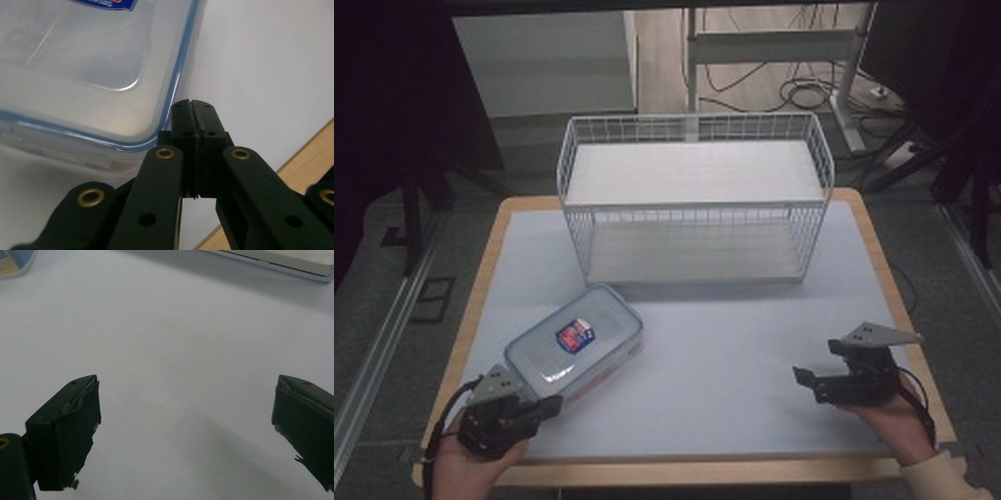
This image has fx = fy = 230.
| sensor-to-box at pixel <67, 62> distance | 18.8 centimetres |
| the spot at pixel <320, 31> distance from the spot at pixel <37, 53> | 31.5 centimetres |
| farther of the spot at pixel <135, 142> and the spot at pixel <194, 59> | the spot at pixel <194, 59> |
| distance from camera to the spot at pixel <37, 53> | 18.7 centimetres |
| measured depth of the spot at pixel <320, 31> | 27.5 centimetres |
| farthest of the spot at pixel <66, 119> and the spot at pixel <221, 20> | the spot at pixel <221, 20> |
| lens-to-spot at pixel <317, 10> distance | 29.4 centimetres |
